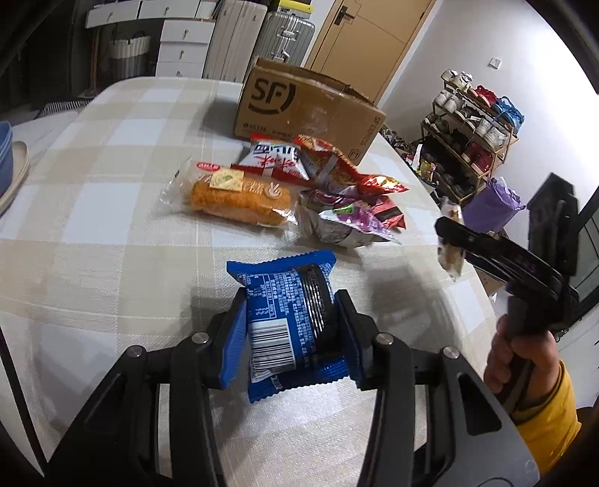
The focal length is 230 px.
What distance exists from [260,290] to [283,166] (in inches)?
6.22

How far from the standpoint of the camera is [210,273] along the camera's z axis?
0.584ft

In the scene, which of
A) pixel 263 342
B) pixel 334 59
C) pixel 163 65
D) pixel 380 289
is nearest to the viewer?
pixel 263 342

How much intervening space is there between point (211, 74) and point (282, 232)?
2.03 m

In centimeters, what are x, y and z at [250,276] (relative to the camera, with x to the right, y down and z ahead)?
(-2.3, 2.1, 12.1)

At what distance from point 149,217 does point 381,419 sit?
233 mm

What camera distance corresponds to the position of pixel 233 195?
19.0 cm

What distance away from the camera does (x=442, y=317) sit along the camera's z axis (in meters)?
0.23

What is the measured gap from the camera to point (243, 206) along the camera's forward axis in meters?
0.19

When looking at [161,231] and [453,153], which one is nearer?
[161,231]

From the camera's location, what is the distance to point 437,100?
154.5 centimetres

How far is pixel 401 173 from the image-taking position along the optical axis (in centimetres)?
44.8

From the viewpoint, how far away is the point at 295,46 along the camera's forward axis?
56.97 inches

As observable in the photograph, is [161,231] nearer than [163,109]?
Yes

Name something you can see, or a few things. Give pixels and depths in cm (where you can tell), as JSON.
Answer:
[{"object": "table", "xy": [112, 194], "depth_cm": 19.4}, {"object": "clear-wrapped golden bread roll", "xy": [235, 198]}, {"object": "open brown cardboard shipping box", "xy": [299, 109], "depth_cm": 27.9}, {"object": "blue foil snack packet", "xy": [288, 318], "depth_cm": 10.6}]

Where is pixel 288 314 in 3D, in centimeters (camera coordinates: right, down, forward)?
(-0.3, 3.8, 10.7)

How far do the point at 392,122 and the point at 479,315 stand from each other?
3072mm

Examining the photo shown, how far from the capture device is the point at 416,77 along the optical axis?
2.09 m
